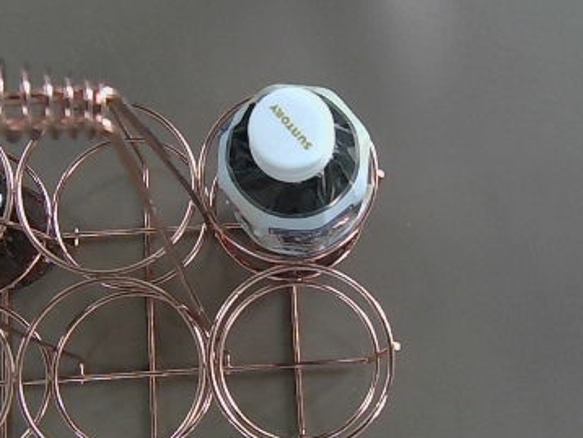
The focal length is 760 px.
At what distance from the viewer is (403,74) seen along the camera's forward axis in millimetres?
501

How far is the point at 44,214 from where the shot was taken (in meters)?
0.428

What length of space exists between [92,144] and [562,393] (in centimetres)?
33.2

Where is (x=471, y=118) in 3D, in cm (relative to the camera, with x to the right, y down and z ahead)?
(11.7, -6.5, 49.4)

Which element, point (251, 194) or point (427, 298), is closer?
point (251, 194)

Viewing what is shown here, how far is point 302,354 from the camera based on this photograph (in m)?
0.459

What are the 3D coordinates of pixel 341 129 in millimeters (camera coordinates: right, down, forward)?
(19, -35, 295)

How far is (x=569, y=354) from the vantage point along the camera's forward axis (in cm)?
46.1

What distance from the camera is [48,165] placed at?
483 millimetres

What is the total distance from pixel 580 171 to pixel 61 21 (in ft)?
1.155

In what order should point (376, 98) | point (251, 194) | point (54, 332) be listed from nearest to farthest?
1. point (251, 194)
2. point (54, 332)
3. point (376, 98)

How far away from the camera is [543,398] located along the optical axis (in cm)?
45.4

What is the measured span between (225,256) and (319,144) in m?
0.222

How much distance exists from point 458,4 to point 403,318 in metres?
0.215

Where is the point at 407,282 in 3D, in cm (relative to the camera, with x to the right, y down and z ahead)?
(7.2, 4.0, 47.0)

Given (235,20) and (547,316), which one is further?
(235,20)

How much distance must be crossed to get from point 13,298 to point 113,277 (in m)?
0.062

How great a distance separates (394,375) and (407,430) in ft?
0.110

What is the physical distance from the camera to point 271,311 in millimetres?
464

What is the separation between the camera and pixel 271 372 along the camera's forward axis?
456 mm

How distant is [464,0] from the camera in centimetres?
51.3

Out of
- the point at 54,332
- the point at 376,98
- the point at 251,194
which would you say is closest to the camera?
the point at 251,194

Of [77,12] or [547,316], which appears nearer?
[547,316]
